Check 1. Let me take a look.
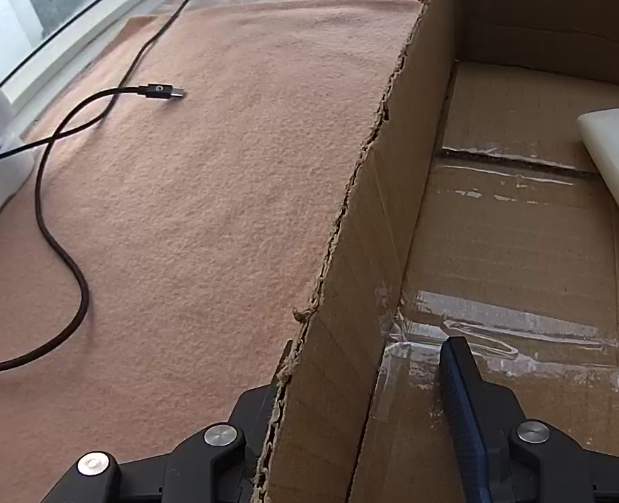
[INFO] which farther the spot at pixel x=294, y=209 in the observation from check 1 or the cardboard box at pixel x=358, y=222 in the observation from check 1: The spot at pixel x=294, y=209 in the observation from check 1
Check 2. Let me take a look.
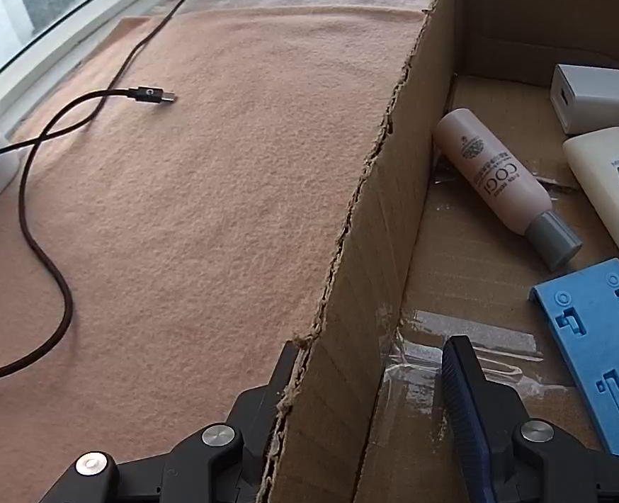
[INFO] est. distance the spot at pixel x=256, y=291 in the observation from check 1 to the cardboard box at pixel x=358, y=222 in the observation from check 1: 74mm
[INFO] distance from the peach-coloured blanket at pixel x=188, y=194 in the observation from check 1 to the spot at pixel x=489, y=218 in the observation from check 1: 135mm
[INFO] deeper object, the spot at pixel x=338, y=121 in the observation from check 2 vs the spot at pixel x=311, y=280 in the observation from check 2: The spot at pixel x=338, y=121 in the observation from check 2
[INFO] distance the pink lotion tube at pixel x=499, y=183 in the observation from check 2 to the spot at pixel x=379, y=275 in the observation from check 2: 64mm
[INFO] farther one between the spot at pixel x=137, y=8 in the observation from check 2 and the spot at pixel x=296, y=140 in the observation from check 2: The spot at pixel x=137, y=8 in the observation from check 2
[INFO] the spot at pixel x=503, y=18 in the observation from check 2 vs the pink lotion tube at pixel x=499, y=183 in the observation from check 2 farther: The spot at pixel x=503, y=18 in the observation from check 2
